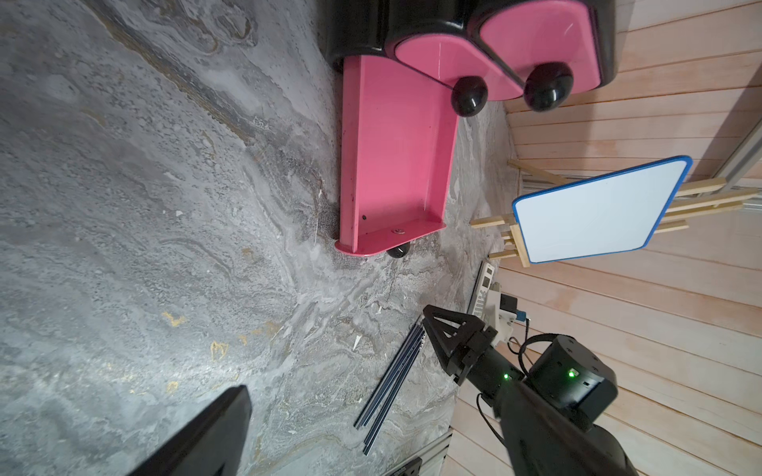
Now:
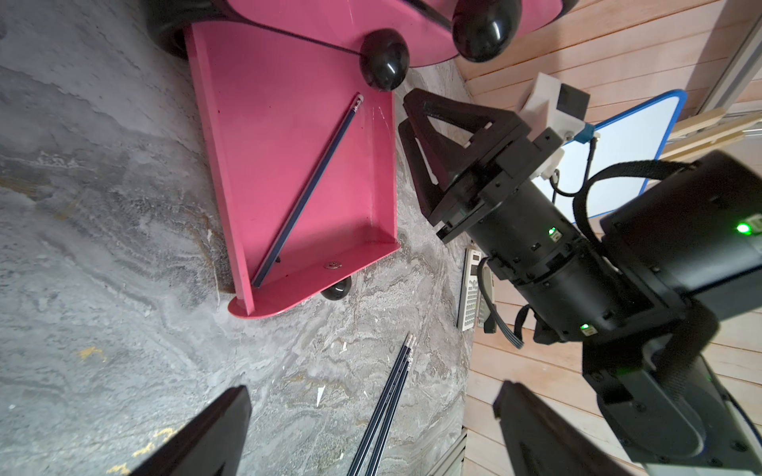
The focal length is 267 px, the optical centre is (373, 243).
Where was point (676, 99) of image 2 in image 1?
[684, 163]
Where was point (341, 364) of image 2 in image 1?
[375, 323]
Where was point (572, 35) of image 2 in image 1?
[607, 92]
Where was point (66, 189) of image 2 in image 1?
[260, 142]
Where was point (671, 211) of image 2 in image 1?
moved
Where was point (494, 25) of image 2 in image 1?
[553, 92]
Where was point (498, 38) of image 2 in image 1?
[554, 99]
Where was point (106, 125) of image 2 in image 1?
[286, 106]
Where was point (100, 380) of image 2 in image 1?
[247, 272]
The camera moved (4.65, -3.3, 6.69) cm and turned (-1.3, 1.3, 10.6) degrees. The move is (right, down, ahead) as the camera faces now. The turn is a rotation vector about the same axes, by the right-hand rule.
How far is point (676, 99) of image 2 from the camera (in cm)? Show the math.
In image 1: (684, 163)
Lens distortion: small, but non-square pixels can throw off triangulation
Depth by eye ~ 27.8 cm
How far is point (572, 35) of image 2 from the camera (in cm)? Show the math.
In image 1: (607, 92)
Lens distortion: small, but non-square pixels can throw off triangulation
Depth by eye ~ 42.6 cm
